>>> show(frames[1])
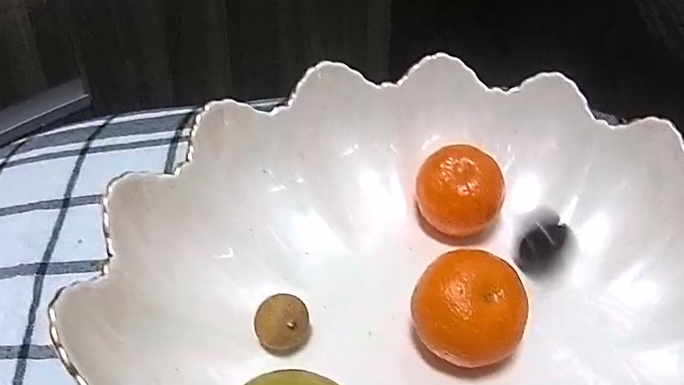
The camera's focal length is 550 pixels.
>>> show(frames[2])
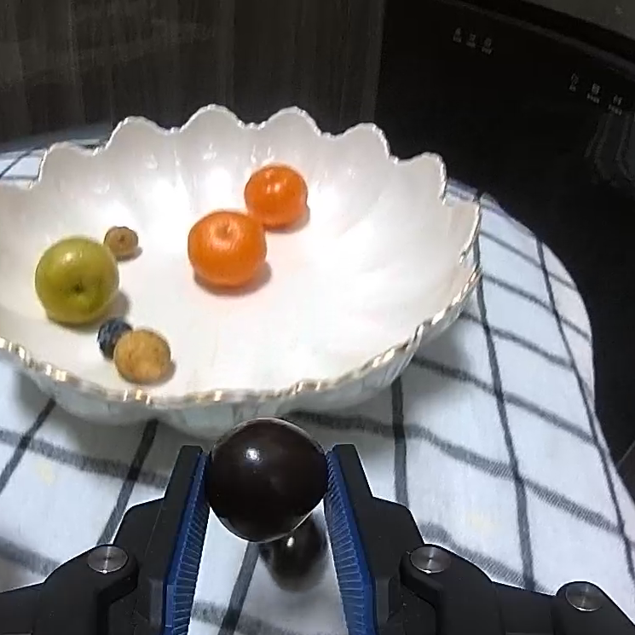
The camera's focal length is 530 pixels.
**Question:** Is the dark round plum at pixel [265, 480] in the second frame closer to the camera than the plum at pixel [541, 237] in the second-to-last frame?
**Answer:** yes

